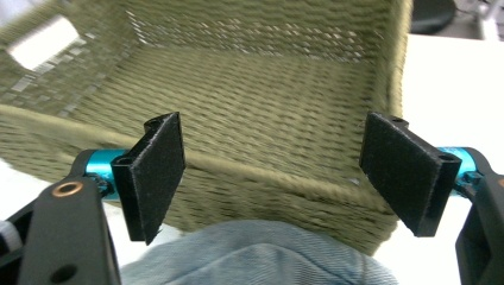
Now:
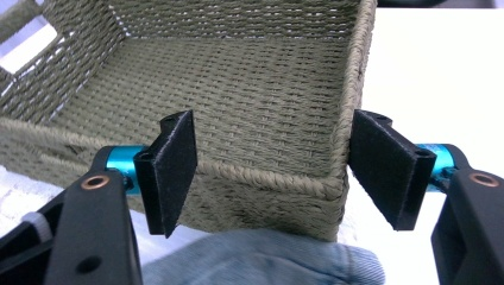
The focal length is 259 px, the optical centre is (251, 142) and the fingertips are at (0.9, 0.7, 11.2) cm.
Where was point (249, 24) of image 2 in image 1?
[267, 40]
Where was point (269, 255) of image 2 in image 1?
[280, 247]
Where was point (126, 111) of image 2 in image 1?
[140, 115]
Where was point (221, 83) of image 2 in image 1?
[238, 95]
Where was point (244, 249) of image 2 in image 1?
[255, 239]
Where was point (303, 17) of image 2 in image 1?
[322, 38]
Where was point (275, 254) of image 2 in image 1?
[286, 247]
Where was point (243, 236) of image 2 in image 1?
[255, 226]
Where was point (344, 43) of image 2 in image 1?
[360, 66]
